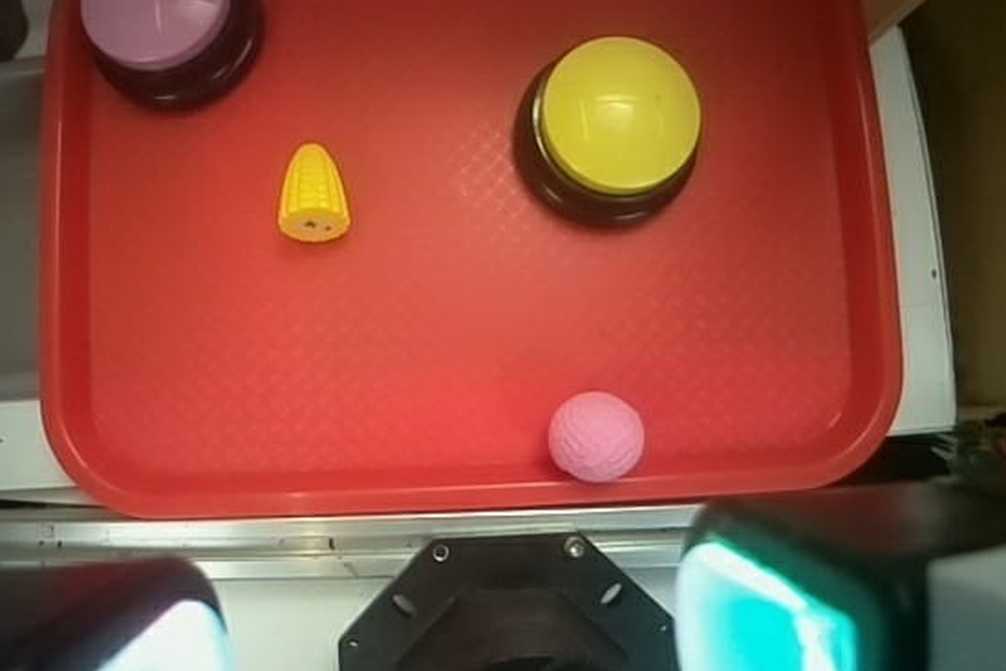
Q: Depth reading at the pink-purple button at (167, 10)?
A) 257 mm B) 462 mm
A: A
Q: For my lab report, what is the width of the pink dimpled ball?
A) 28 mm B) 41 mm C) 61 mm D) 19 mm
A: B
Q: Checking: how far is the yellow button at (617, 127) from my camera right now?
A) 157 mm B) 404 mm C) 647 mm D) 252 mm
A: D
Q: i need the depth for the red tray
A) 451 mm B) 280 mm C) 174 mm
A: B
